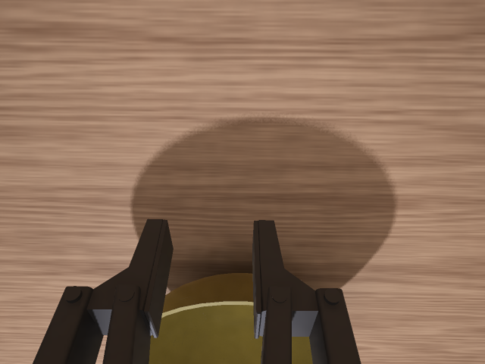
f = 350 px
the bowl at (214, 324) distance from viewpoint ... 25.5 cm
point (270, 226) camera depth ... 12.1 cm
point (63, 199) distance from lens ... 17.6 cm
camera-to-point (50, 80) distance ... 13.2 cm
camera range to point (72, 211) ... 18.2 cm
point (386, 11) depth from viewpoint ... 11.3 cm
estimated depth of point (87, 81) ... 13.2 cm
